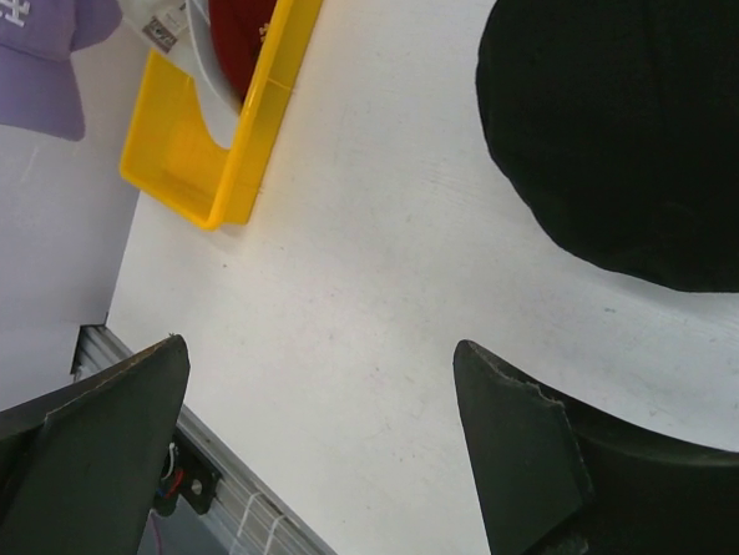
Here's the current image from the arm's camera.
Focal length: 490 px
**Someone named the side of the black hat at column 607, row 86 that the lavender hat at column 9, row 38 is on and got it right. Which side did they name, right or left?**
left

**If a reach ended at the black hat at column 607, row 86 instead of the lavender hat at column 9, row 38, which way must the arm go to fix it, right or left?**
left

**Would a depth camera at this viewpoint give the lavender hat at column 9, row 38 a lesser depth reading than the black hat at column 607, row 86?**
no

